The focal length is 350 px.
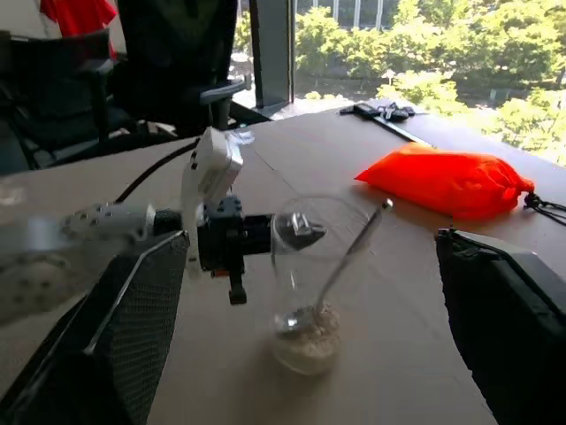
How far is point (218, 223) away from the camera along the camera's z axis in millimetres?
239

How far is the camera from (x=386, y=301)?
0.329 metres

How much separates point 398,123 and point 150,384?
716 millimetres

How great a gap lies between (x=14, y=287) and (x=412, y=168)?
43.5 cm

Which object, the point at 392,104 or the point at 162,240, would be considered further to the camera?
the point at 392,104

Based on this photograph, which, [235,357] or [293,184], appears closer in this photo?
[235,357]

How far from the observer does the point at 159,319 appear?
79 millimetres

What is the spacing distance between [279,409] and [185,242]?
8.12 inches

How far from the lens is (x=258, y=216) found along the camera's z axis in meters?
0.256

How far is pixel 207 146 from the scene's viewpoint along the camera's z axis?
0.231m

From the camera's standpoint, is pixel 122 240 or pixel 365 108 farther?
pixel 365 108

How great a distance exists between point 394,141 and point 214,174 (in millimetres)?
497

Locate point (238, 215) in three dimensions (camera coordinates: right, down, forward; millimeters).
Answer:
(-29, 1, 244)

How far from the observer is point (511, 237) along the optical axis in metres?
0.407

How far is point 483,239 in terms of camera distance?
0.078 metres

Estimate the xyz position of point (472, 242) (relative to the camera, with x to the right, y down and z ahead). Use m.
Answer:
(0.044, 0.006, 0.079)

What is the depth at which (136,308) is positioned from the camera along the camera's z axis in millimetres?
68
